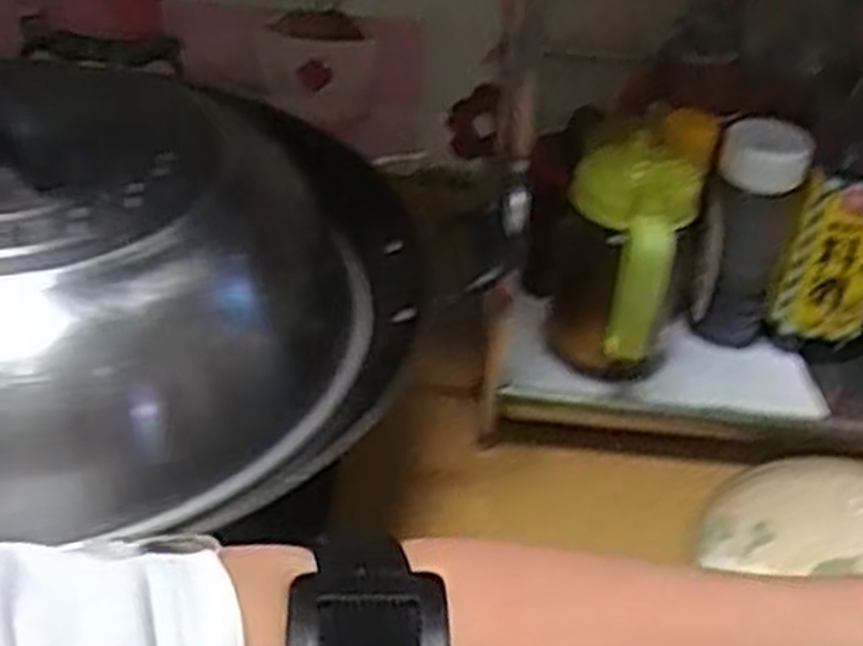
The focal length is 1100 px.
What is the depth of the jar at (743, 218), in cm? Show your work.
Edge pixels: (774, 117), (717, 345)
Physical span ≈ 15.6 cm
Apparent span = √((774 - 717)² + (345 - 117)²) = 235 px
Depth = focal length × physical span / apparent span = 1100 × 15.6 / 235 = 73.0 cm
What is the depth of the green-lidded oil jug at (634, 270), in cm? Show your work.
Edge pixels: (652, 131), (587, 377)
Physical span ≈ 16.0 cm
Apparent span = √((652 - 587)² + (377 - 131)²) = 254 px
Depth = focal length × physical span / apparent span = 1100 × 16.0 / 254 = 69.3 cm
